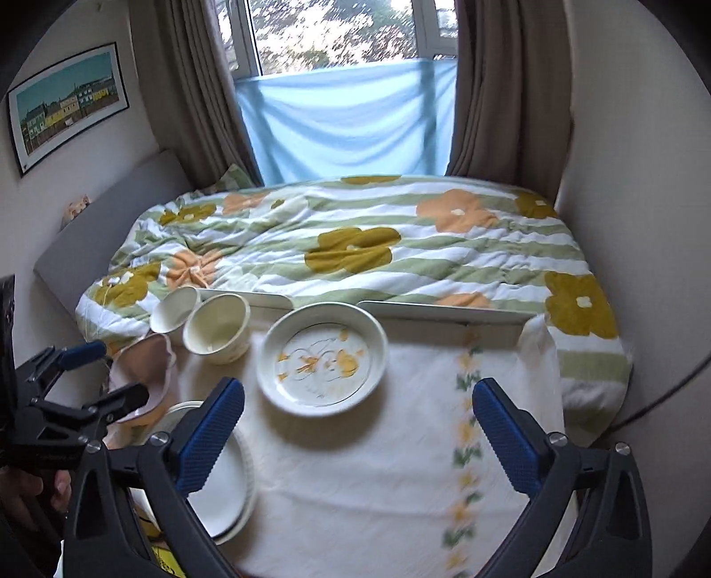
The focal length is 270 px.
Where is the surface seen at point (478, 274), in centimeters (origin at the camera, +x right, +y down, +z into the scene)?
(32.9, -7.2, 68.8)

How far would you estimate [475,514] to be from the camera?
0.203 metres

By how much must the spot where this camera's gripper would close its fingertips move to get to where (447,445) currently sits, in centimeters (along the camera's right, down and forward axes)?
(10.0, 12.5, 13.6)

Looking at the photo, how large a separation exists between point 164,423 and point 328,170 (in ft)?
4.852

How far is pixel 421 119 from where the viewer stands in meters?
1.185

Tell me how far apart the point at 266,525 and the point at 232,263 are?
2.731 ft

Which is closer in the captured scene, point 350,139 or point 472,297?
point 472,297

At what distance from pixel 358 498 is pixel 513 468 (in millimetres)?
234

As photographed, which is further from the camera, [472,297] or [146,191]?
[146,191]

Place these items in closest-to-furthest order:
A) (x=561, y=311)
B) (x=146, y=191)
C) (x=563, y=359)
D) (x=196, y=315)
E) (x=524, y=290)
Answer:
(x=196, y=315)
(x=563, y=359)
(x=561, y=311)
(x=524, y=290)
(x=146, y=191)

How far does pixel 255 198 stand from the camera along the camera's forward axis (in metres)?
1.164

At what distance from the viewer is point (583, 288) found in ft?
1.911

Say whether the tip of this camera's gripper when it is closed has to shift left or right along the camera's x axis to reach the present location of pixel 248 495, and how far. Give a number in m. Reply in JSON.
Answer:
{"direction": "left", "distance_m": 0.116}

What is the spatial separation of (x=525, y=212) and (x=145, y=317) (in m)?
1.380

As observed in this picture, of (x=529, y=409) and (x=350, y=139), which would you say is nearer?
(x=529, y=409)

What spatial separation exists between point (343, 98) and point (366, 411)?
4.857ft

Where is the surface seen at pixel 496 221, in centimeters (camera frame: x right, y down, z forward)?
(48.1, -27.7, 83.2)

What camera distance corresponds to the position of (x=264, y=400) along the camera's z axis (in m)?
0.333

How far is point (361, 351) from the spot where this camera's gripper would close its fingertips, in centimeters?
23.8

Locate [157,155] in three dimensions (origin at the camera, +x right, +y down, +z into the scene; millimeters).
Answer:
(-1187, -865, 1119)

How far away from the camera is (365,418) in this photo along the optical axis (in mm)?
303

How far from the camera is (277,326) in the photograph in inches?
15.04

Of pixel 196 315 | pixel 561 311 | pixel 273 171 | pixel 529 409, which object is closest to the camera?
pixel 529 409

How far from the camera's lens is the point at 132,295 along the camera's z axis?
0.708 m

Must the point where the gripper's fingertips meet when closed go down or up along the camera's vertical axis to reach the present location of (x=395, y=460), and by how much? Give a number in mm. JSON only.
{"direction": "down", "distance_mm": 138}

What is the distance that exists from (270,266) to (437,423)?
0.687 m

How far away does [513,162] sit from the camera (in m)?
1.110
